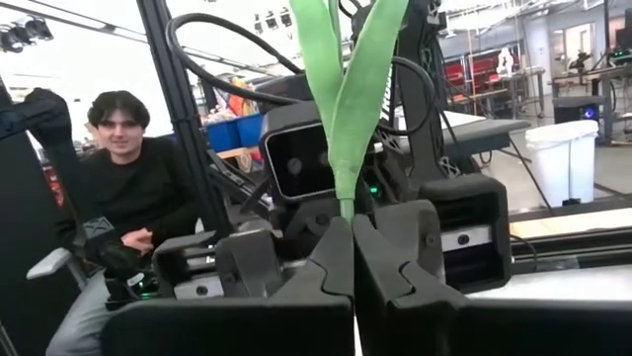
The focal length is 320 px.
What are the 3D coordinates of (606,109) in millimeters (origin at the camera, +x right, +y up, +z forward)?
(3601, 890, 3971)

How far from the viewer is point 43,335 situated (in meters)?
2.084

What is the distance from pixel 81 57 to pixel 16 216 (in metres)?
1.813

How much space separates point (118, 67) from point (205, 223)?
11.323 feet

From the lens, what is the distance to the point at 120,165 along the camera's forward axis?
4.345 ft

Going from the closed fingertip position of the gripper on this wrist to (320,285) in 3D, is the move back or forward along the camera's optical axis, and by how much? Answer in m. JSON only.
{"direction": "back", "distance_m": 0.047}

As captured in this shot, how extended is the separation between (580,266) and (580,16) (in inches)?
198.90

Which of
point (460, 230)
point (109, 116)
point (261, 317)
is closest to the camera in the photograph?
point (261, 317)

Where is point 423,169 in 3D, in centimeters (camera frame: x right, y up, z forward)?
(14.4, 1.5, 44.7)

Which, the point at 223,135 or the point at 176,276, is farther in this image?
the point at 223,135

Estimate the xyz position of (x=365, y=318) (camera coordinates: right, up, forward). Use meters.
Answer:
(0.012, -0.036, 0.082)

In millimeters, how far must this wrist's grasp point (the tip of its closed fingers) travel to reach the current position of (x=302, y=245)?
71

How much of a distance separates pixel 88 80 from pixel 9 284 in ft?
6.541

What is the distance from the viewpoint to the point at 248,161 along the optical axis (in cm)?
226.4

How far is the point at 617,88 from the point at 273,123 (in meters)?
5.362

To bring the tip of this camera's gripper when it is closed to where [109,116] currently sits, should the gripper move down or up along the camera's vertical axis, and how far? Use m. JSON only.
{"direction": "up", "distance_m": 0.259}

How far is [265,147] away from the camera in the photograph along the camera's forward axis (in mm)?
177

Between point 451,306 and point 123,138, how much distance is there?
4.764ft

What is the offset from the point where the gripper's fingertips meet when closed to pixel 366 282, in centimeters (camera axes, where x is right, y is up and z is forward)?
(0.1, -0.7, -3.1)

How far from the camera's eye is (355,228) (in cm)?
9.6

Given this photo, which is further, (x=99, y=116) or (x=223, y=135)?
(x=223, y=135)

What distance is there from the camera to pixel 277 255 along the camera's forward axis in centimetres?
16.0

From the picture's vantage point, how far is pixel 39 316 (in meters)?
2.038

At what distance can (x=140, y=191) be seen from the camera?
134.4 centimetres

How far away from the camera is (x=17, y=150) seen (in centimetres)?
191.2

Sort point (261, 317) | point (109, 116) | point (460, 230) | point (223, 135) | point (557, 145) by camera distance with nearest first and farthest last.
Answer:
point (261, 317) < point (460, 230) < point (109, 116) < point (223, 135) < point (557, 145)

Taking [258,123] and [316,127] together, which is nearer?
[316,127]
